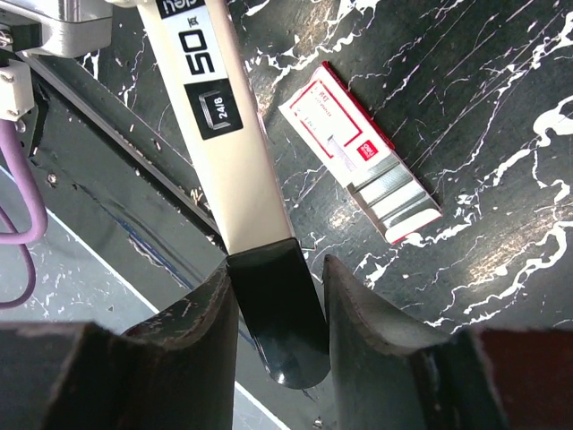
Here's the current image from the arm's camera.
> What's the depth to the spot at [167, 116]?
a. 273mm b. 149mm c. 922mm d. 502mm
a.
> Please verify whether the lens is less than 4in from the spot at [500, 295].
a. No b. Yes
a.
